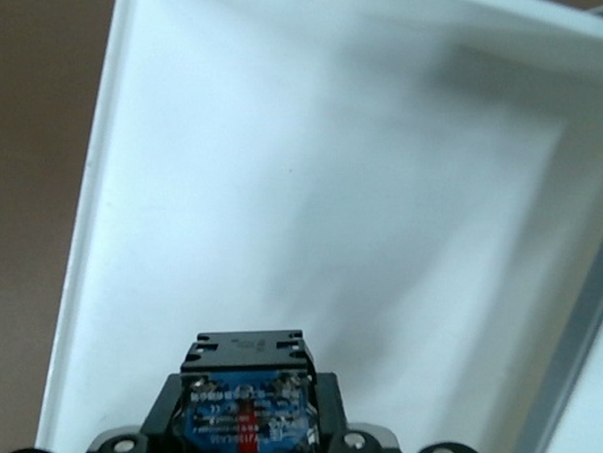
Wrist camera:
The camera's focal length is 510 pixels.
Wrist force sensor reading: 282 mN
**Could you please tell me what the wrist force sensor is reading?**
The wrist force sensor is reading 282 mN.

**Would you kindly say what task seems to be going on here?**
No clear task can be made out, but the gripper is positioned over an empty-looking white surface with raised edges.

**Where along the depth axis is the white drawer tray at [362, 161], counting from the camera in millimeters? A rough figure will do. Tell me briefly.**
Somewhere near 234 millimetres.

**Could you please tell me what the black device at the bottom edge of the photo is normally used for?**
Gripping and moving objects

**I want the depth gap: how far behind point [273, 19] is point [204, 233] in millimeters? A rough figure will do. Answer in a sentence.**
Depth difference is 46 millimetres.

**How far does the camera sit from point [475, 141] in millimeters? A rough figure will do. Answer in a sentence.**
It's 232 millimetres away.

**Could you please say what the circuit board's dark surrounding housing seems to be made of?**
Black plastic, it seems

